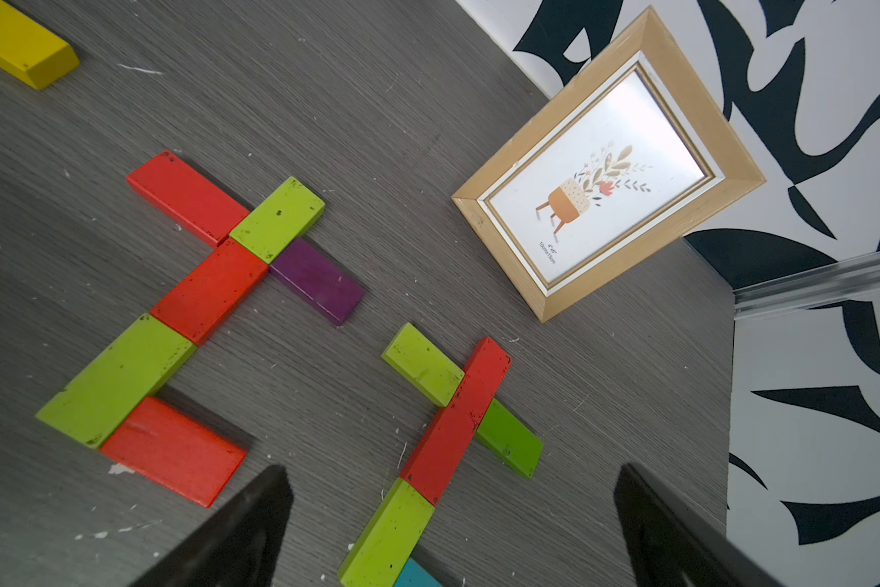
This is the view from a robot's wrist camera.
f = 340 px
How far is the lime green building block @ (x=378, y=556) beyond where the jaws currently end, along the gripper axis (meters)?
Looks like 0.053 m.
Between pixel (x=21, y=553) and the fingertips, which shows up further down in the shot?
Pixel (x=21, y=553) is further down in the shot.
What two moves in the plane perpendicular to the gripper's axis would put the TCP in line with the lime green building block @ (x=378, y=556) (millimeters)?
It's 50 mm to the left and 140 mm down.
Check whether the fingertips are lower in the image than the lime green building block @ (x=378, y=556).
No.
